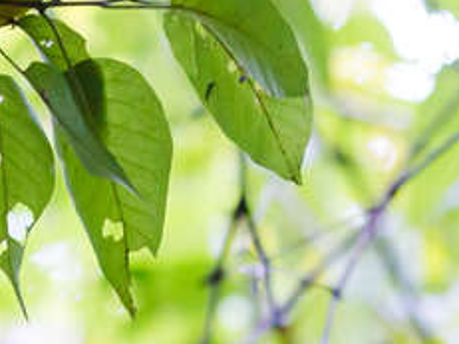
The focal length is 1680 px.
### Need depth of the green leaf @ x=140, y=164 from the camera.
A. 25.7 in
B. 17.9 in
A. 25.7 in

